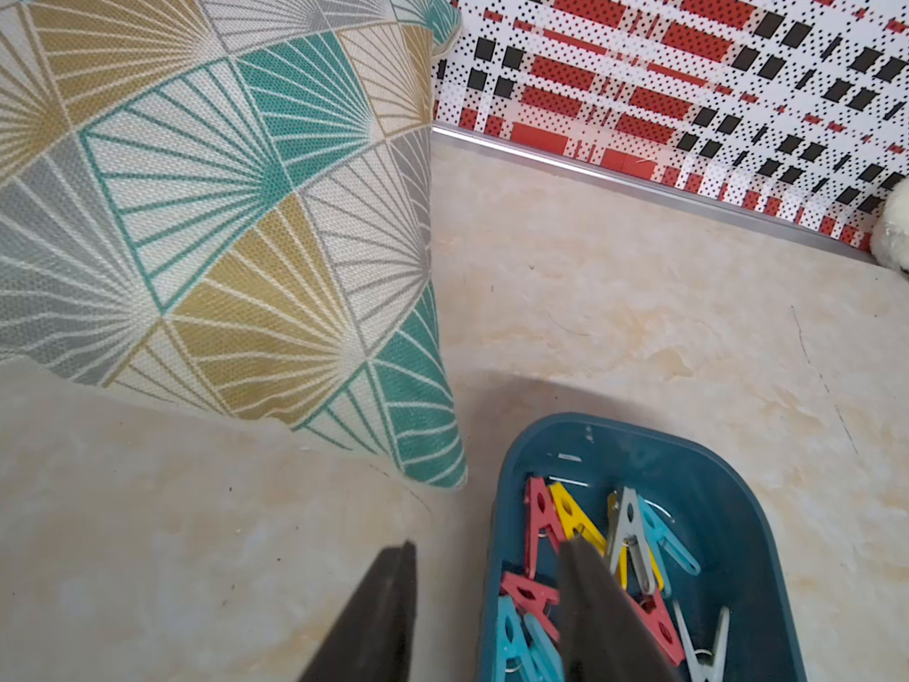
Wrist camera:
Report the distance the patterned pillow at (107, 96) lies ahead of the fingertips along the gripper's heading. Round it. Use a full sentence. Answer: Ignoring sideways offset, the patterned pillow at (107, 96) is ahead of the fingertips along the tool axis by 0.15 metres.
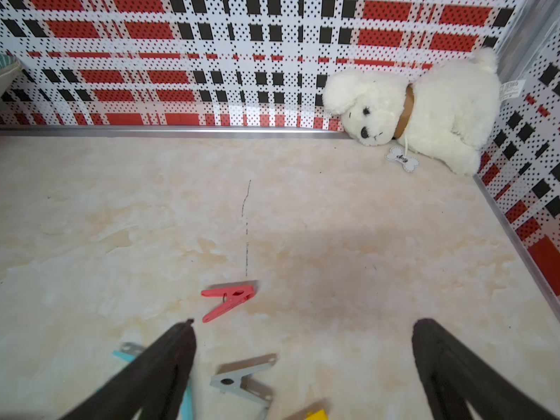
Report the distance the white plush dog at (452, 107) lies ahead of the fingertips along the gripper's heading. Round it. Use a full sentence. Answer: Ignoring sideways offset, the white plush dog at (452, 107) is ahead of the fingertips along the tool axis by 0.32 metres.
